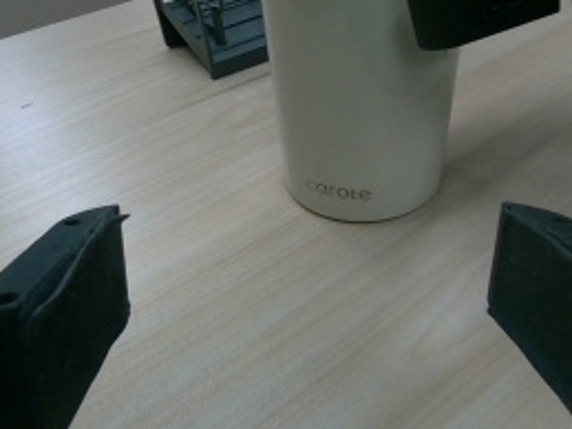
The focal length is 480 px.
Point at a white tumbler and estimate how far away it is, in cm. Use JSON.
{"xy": [363, 89], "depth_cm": 18.7}
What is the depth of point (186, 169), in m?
0.28
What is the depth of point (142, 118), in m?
0.33
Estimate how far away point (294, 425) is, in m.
0.15
